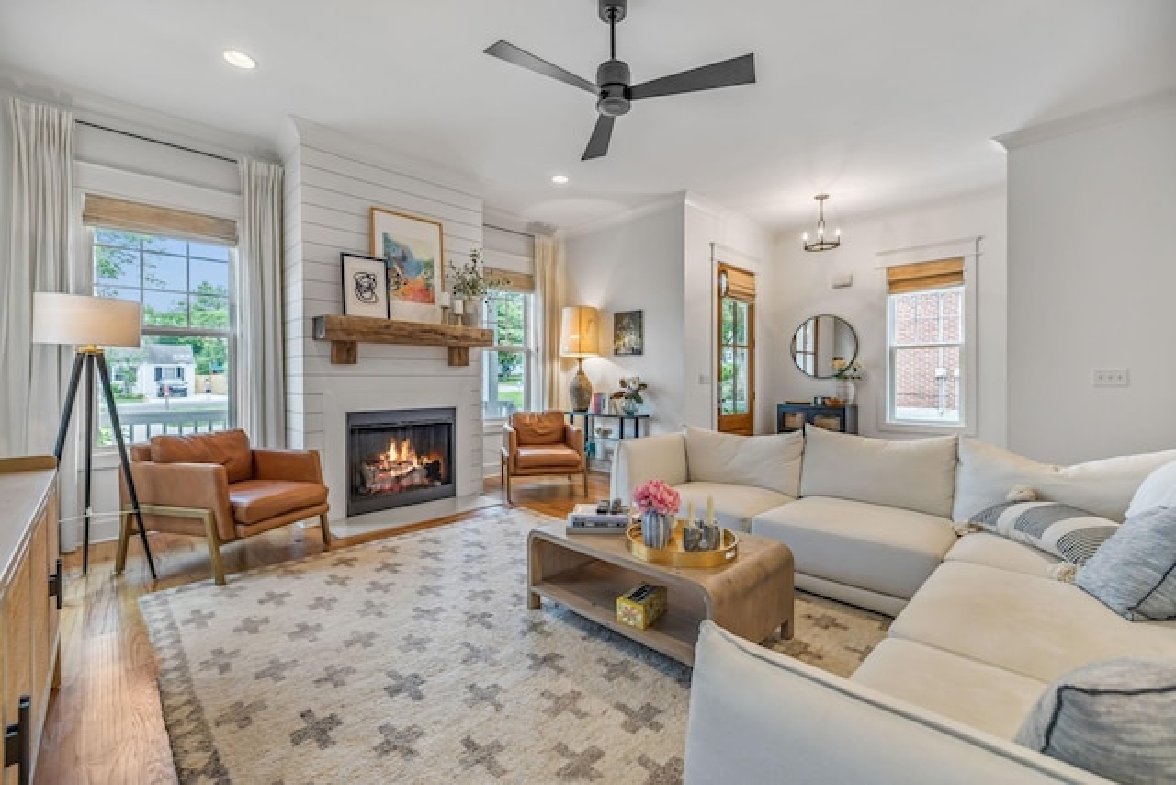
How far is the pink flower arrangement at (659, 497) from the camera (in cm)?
202.9
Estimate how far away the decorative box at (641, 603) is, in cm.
203.4
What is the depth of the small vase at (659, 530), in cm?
202.3
